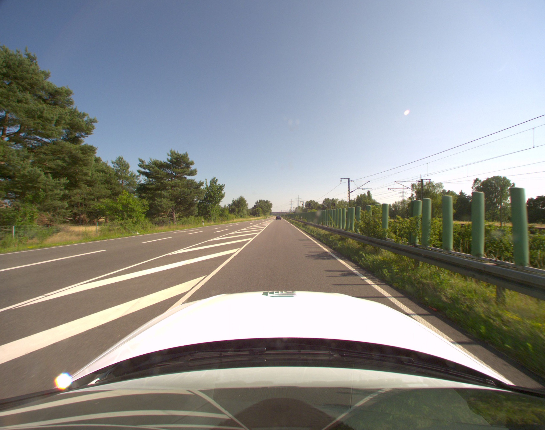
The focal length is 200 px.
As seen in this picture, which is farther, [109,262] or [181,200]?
[181,200]

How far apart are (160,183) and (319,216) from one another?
24.1m

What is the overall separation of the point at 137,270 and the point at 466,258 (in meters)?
7.98

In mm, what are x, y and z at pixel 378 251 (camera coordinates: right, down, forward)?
(3731, 1378, 7461)

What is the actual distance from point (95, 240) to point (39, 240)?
2.69 meters

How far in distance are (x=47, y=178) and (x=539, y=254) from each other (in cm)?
2442

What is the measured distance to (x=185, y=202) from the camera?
33.2 meters

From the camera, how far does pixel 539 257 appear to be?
471 centimetres

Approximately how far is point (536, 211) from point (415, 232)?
82.7 metres

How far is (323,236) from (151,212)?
26585mm

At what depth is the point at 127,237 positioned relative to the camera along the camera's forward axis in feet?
52.4

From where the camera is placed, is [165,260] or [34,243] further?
[34,243]

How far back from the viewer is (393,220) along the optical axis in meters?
7.40

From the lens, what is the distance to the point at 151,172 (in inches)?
1159

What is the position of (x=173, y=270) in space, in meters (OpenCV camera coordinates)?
(-2.93, 1.60, 5.83)

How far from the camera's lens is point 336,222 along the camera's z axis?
13142 millimetres

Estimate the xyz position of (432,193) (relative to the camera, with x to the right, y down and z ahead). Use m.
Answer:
(49.43, -6.39, 64.69)

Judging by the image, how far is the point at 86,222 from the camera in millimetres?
33696

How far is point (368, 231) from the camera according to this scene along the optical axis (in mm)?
7629

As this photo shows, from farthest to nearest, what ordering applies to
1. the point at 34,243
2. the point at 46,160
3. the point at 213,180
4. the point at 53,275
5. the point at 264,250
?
the point at 213,180 → the point at 46,160 → the point at 34,243 → the point at 264,250 → the point at 53,275

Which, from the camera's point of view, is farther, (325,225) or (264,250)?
(325,225)

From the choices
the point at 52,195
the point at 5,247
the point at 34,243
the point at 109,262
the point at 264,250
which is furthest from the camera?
the point at 52,195

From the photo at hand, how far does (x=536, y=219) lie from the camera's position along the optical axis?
5669 centimetres
